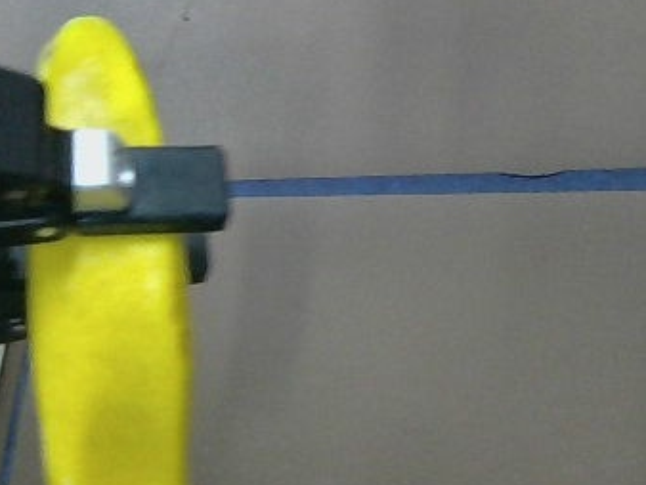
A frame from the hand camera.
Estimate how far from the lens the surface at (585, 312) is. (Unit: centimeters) 37.8
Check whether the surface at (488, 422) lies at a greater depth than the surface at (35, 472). no
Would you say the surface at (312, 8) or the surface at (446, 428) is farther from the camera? surface at (312, 8)
